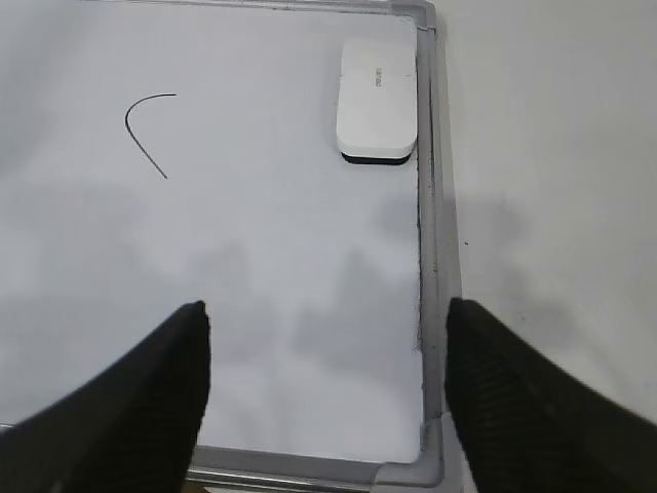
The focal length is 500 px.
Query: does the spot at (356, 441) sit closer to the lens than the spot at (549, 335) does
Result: yes
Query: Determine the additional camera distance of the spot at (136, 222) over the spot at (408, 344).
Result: About 5.1 cm.
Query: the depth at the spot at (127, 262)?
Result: Roughly 33.9 cm from the viewpoint.
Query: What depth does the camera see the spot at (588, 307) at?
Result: 32.5 cm or so.
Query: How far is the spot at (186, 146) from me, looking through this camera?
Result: Approximately 39.8 cm.
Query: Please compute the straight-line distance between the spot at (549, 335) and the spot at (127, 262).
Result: 27.6 cm
